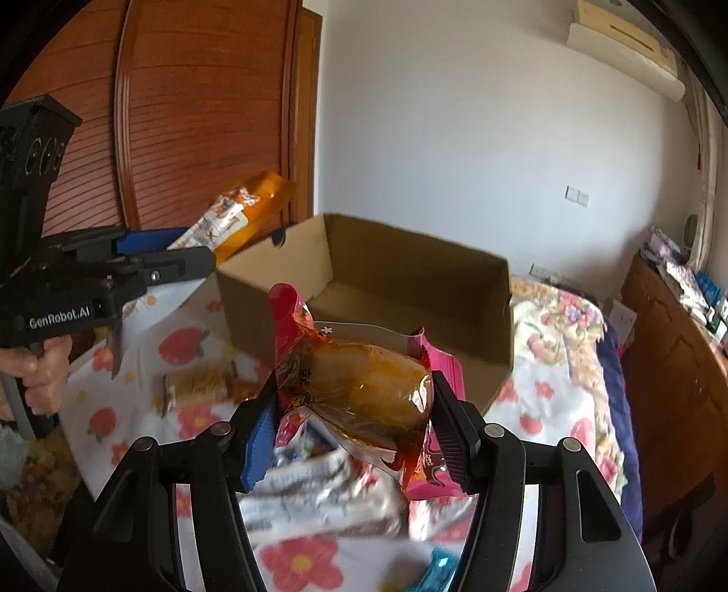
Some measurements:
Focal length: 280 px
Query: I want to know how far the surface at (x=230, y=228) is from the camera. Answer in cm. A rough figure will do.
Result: 15
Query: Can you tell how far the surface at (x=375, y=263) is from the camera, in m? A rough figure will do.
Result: 0.44
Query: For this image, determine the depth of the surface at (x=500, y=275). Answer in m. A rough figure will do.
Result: 0.35
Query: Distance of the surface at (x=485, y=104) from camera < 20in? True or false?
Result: false
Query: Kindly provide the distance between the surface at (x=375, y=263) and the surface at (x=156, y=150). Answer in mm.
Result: 703
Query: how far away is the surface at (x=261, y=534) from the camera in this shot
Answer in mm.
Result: 156
